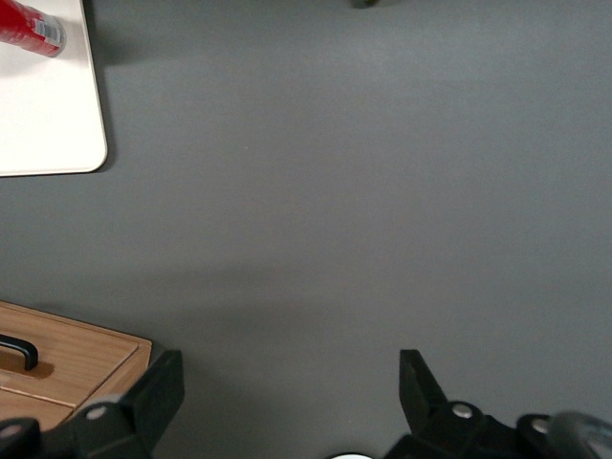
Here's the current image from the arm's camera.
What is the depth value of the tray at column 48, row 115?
~49.9 cm
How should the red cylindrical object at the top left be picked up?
Grip it gently around its sides
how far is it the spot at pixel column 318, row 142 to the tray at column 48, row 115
~37.2 cm
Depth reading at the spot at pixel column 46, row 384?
~42.6 cm
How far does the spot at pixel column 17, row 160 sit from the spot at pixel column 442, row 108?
~59.2 cm
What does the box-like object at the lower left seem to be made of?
Wood
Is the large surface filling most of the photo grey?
Yes, it is grey
